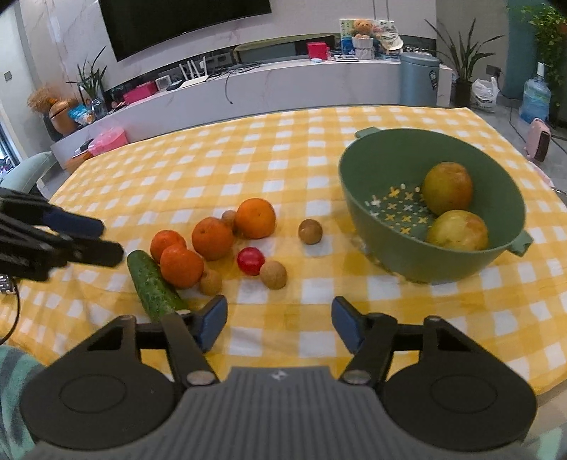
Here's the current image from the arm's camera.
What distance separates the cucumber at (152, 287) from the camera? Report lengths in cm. About 23.5 cm
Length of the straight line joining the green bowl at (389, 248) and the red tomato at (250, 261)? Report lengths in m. About 0.131 m
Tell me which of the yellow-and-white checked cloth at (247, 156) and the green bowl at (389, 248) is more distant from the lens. The yellow-and-white checked cloth
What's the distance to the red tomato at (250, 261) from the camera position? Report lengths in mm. About 258 mm
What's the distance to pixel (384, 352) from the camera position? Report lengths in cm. About 6.9 cm
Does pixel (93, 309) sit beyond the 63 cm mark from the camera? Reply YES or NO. NO
